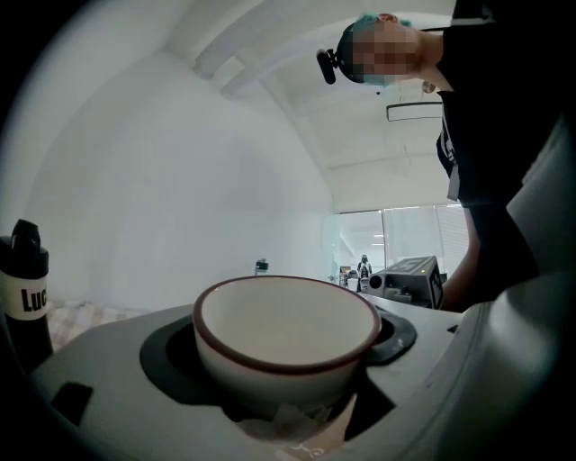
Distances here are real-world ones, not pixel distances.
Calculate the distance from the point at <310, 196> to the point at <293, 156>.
That's roughly 0.50 m.
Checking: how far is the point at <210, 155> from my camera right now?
Approximately 0.54 m.
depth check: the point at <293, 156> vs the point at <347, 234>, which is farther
The point at <347, 234> lies farther out.
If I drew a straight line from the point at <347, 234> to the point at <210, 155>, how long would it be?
Somewhere around 2.78 m.
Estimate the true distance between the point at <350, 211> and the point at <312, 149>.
Roughly 1.46 m in a straight line.
